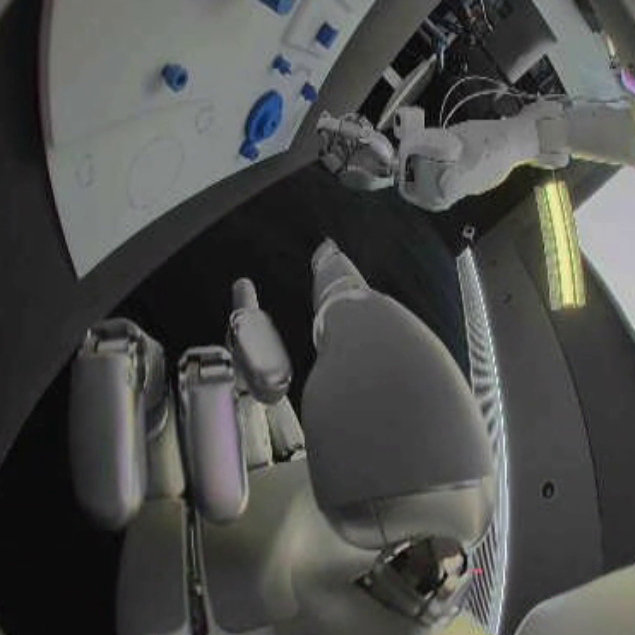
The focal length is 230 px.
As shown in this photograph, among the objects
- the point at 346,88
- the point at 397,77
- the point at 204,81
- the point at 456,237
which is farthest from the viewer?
the point at 456,237

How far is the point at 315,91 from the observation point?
288 mm

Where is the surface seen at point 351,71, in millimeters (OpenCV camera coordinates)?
(73, -405, 369)

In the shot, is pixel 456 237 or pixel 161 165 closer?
pixel 161 165

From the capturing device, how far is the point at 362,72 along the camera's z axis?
1.362 ft

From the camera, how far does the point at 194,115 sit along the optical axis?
15.8 cm

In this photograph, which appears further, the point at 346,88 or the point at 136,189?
the point at 346,88

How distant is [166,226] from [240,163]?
0.128m

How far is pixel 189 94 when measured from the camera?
5.34 inches

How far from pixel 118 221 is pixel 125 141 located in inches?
2.64

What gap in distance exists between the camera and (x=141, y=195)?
0.162m

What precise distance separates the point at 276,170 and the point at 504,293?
215.4cm

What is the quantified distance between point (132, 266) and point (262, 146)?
236mm

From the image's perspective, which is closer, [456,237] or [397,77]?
[397,77]

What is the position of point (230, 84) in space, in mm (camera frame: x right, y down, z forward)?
(-81, -177, 167)

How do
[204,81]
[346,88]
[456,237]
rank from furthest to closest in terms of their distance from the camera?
[456,237], [346,88], [204,81]

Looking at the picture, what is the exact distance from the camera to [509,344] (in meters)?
1.398

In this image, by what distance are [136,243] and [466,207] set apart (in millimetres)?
2941

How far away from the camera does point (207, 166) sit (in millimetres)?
234

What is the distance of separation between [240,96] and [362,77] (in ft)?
1.389

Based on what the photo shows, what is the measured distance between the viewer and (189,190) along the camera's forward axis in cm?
23.1

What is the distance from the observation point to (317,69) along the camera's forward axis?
0.270 m

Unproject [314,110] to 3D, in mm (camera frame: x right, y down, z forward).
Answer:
(-5, -329, 389)
